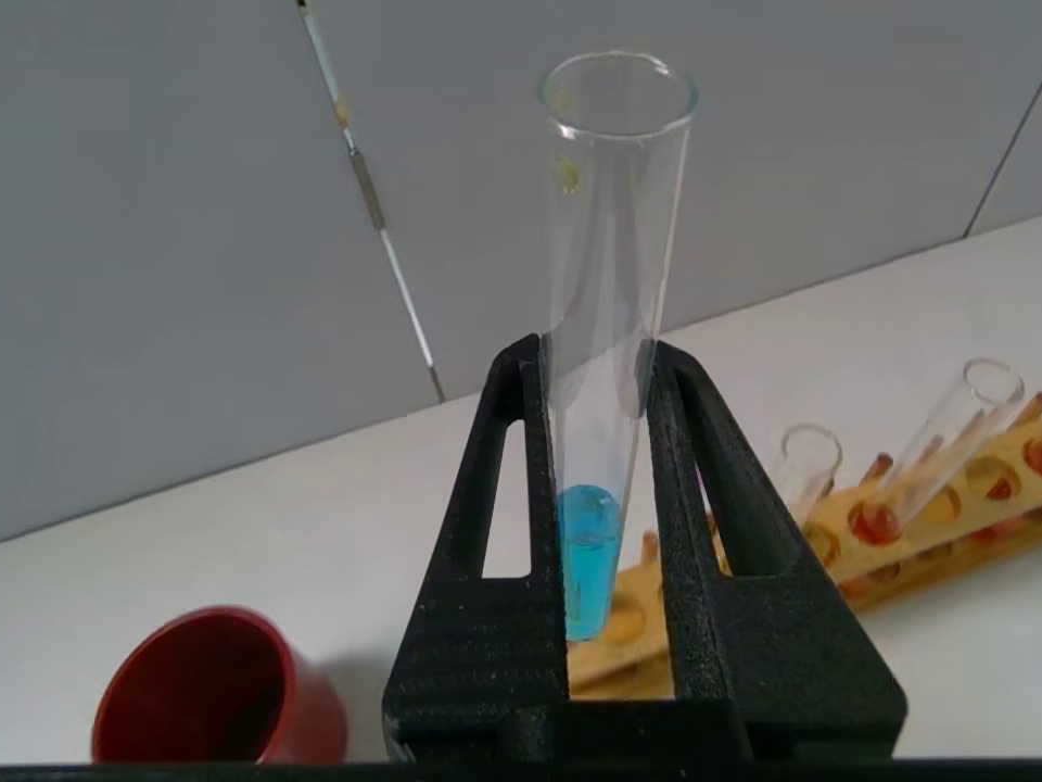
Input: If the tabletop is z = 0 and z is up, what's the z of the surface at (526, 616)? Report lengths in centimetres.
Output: 30.1 centimetres
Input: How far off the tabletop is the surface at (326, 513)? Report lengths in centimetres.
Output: 0.0 centimetres
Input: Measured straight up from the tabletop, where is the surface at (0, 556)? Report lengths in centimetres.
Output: 0.0 centimetres
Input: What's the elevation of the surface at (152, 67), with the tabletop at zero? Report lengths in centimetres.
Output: 26.0 centimetres
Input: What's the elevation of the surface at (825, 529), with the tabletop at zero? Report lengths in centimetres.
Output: 8.7 centimetres
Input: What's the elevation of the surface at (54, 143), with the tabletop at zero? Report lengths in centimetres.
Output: 24.1 centimetres
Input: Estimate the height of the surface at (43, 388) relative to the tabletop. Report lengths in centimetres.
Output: 11.8 centimetres
